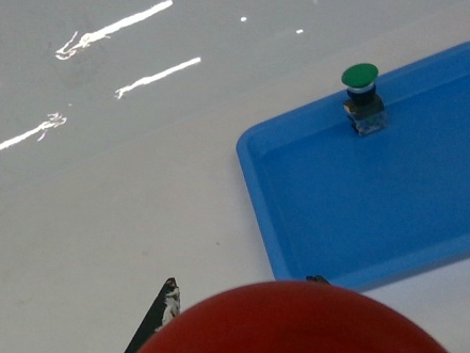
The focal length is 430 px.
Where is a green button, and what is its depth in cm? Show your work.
Location: (360, 75)
Endpoints: (342, 75), (376, 75)
Size in pixels = 376 - 342 = 34 px
Physical size ~ 3.5 cm
Depth = focal length * physical size / size in pixels = 430 * 3.5 / 34 = 44.3 cm
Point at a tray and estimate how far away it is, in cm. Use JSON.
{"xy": [443, 145], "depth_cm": 44.5}
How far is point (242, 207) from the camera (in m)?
0.495
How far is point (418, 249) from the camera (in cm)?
37.5
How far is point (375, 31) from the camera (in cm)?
63.8
